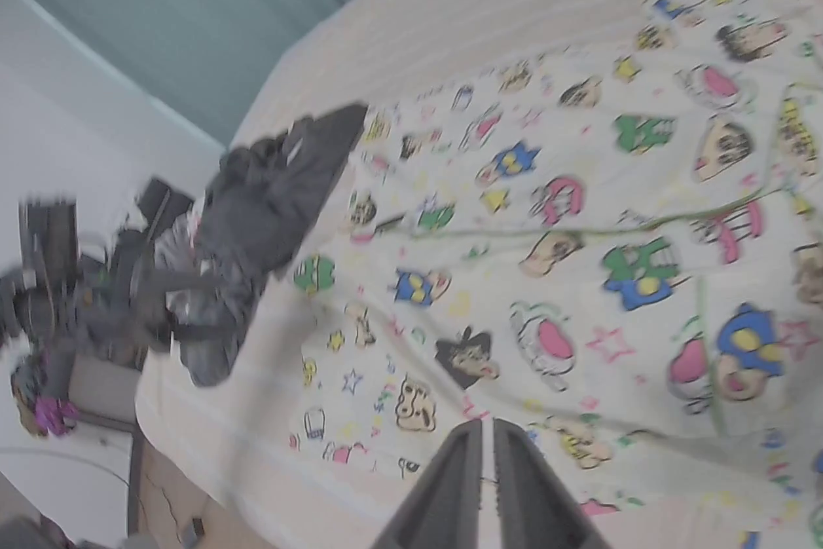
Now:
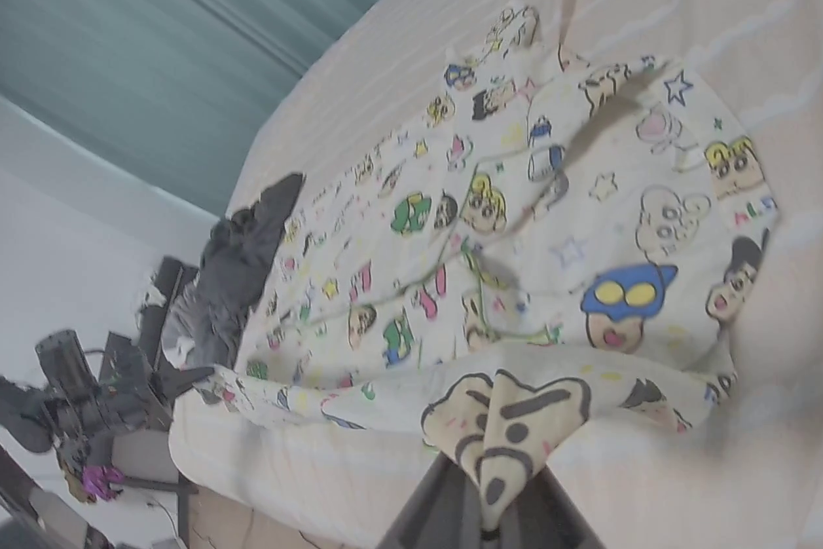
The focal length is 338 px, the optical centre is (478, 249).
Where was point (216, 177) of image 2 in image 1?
[225, 98]
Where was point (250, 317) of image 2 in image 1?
[270, 284]
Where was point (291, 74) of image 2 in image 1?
out of view
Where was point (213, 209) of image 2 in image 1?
[217, 134]
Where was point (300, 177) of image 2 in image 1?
[364, 108]
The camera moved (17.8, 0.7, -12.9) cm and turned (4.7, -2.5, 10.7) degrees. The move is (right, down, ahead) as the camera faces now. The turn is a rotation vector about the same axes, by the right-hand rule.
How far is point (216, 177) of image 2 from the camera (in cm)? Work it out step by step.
In image 1: (225, 98)
Lens distortion: too large to triangulate
Depth by eye ~ 200.4 cm
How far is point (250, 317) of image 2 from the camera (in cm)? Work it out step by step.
In image 1: (270, 284)
Lens distortion: too large to triangulate
Depth by eye ~ 56.6 cm
